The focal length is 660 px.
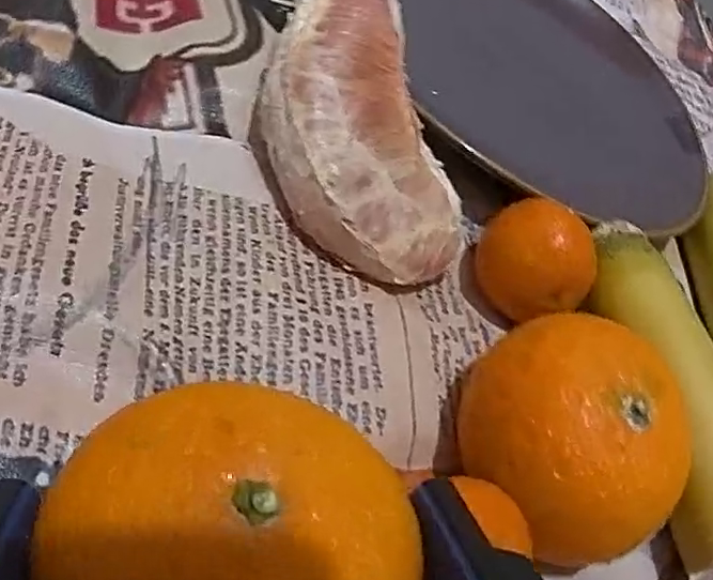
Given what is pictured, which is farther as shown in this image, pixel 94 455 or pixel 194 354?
pixel 194 354

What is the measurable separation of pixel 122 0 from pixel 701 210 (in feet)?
0.775

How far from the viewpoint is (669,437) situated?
144 mm

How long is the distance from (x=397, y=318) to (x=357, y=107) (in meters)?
0.060

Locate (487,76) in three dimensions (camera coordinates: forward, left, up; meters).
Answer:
(0.261, -0.057, 0.088)

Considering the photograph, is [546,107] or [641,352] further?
[546,107]

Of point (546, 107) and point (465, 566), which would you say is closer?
point (465, 566)

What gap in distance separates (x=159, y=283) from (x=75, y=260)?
0.068 feet

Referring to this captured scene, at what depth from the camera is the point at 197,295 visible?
0.153 meters

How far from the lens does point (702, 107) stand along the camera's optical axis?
371mm

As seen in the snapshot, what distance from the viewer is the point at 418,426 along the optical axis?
0.164 meters

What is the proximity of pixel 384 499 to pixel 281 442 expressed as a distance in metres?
0.019

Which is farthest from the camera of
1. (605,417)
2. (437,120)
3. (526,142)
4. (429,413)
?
(526,142)

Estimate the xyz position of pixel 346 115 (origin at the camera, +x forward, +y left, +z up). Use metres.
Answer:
(0.178, 0.002, 0.048)

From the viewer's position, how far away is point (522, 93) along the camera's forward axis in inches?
10.42

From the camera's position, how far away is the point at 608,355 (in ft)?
0.483

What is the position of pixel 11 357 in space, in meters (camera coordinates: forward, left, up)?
(0.123, 0.072, -0.014)

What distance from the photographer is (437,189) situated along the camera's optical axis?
0.620 feet

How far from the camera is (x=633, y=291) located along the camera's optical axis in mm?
192

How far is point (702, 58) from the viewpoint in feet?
1.421

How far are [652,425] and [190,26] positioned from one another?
0.598ft

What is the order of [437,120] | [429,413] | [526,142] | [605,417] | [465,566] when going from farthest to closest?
[526,142]
[437,120]
[429,413]
[605,417]
[465,566]

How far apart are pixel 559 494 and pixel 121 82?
165mm
